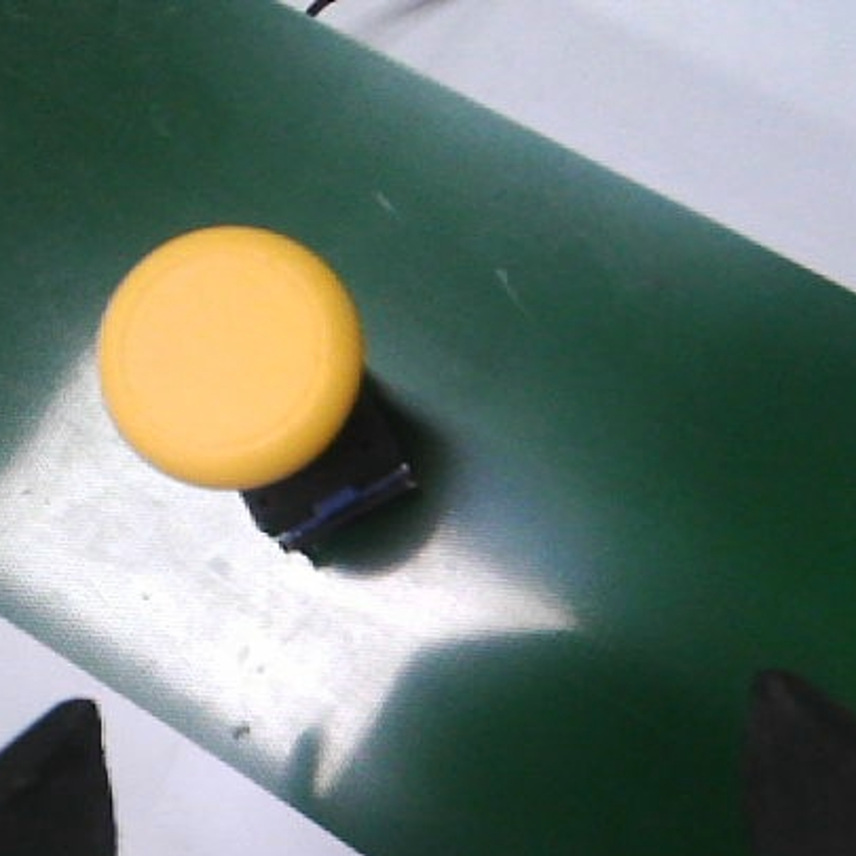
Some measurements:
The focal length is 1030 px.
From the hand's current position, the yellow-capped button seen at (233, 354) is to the left.
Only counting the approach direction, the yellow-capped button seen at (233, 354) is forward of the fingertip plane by 0.05 metres.
